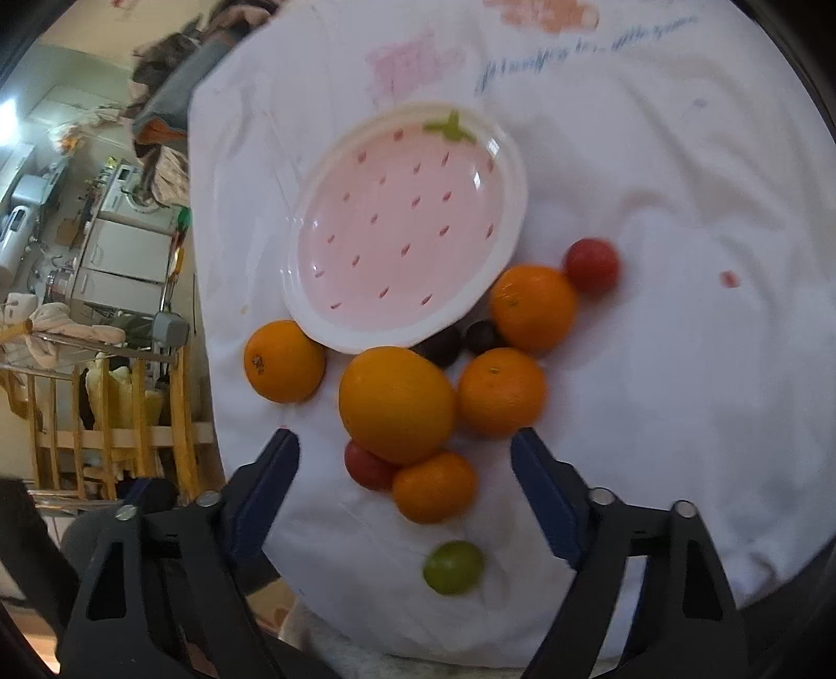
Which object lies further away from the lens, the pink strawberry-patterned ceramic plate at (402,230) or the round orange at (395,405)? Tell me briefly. The pink strawberry-patterned ceramic plate, it's more distant.
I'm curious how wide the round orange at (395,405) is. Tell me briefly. Around 5.9cm across.
